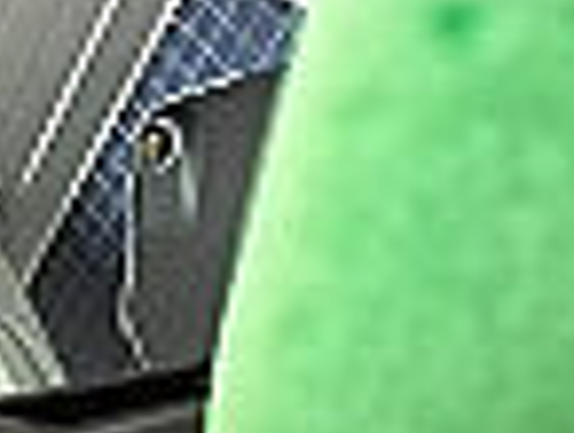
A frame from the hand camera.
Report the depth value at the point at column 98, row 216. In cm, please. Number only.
123.6
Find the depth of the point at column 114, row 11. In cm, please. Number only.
110.1
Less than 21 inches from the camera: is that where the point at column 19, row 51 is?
Nope.
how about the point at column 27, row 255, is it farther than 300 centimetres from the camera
Nope.
